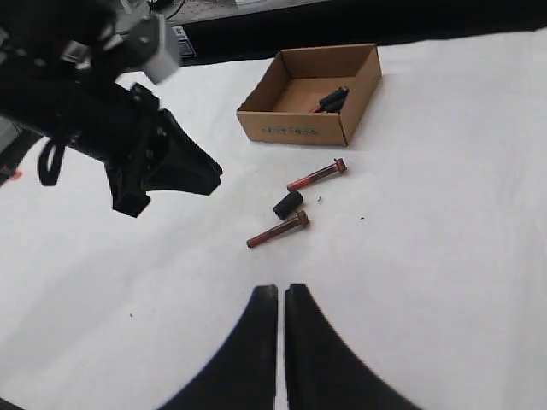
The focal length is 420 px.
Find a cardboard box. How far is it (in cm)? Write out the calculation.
Pixel: (295, 130)
Endpoints: (248, 95), (372, 95)
Size in the image = 372 − 248 = 124 px
Physical size ≈ 16.8 cm
Depth = focal length × physical size / size in the image = 420 × 16.8 / 124 = 56.9 cm
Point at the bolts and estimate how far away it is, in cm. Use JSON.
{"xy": [278, 231], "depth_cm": 45.9}
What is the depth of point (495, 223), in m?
0.39
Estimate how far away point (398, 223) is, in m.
0.42
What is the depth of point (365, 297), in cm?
38.3
